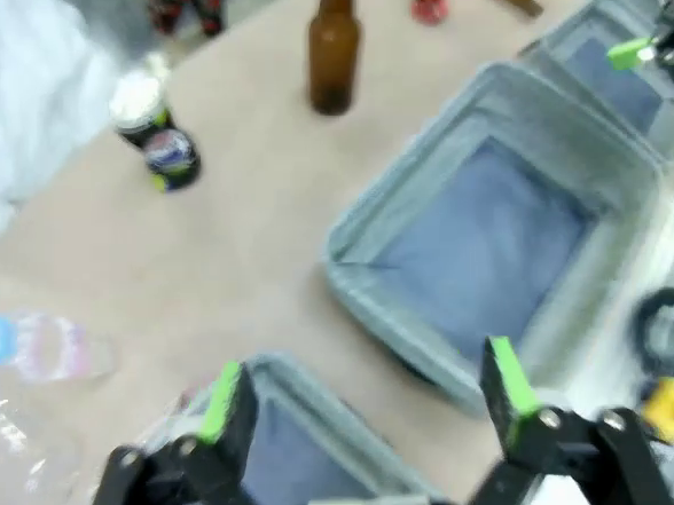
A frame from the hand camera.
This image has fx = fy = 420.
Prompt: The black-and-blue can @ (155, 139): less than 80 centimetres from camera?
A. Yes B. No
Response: A

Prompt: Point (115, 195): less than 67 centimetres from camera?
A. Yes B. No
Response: A

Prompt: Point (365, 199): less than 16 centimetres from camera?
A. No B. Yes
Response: A

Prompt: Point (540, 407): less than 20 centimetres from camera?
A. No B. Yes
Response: B

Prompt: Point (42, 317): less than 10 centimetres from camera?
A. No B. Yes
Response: A

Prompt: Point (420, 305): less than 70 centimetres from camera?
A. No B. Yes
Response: B

